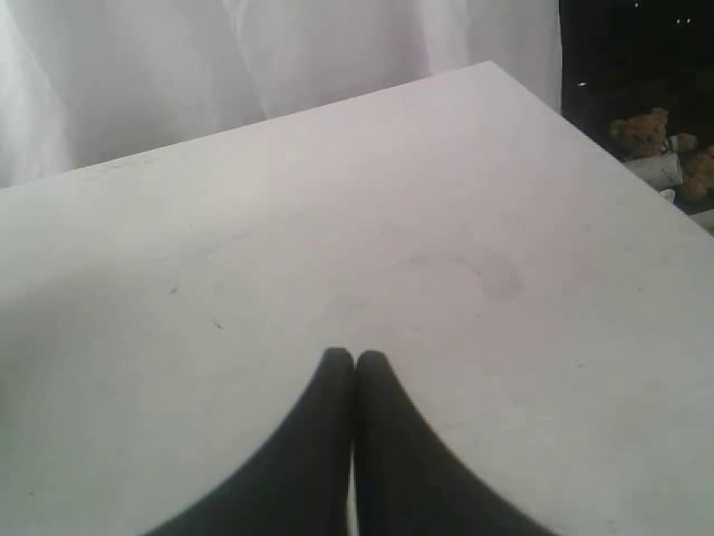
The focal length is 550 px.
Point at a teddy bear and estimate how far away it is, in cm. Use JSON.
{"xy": [640, 134], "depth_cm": 144.6}
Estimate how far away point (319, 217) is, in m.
0.49
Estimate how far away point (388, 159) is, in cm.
54.5
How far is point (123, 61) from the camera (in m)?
0.70
